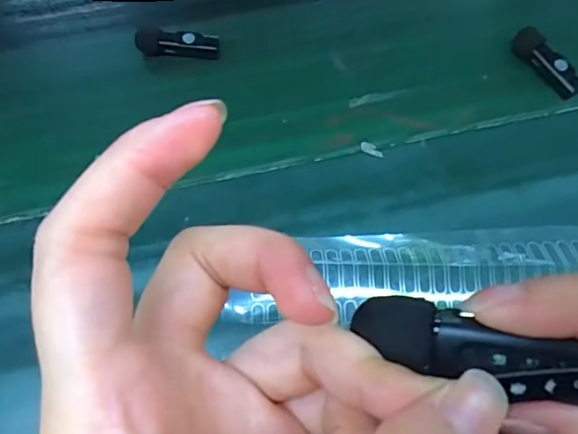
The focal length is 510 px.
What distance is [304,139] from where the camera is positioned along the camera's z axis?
0.372 metres

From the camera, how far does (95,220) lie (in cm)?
9.4

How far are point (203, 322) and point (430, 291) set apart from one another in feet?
0.701

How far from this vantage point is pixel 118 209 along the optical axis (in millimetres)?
96

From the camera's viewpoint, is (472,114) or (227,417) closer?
(227,417)

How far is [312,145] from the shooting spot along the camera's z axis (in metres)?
0.368

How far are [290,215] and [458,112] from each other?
150 millimetres

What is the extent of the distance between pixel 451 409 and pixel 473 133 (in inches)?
12.26

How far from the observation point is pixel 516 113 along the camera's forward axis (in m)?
0.376

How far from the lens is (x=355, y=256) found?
310 mm

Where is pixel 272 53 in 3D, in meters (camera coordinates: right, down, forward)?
(-0.013, -0.131, 0.411)

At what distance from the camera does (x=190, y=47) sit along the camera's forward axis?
15.61 inches

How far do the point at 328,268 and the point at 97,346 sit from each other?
223 mm

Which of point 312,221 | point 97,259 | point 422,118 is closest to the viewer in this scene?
point 97,259

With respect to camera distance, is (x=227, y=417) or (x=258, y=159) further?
(x=258, y=159)

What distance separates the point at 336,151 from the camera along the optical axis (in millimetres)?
364

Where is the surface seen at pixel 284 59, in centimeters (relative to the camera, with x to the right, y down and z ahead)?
(-0.4, -12.5, 40.8)

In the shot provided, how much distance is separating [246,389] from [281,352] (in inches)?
0.44

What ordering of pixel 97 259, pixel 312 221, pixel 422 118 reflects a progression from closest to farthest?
pixel 97 259 < pixel 312 221 < pixel 422 118

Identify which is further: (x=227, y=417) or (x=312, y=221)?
(x=312, y=221)

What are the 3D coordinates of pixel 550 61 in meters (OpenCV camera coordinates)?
(0.193, -0.115, 0.378)

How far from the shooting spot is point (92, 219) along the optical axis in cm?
9.3

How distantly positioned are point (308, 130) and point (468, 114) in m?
0.118
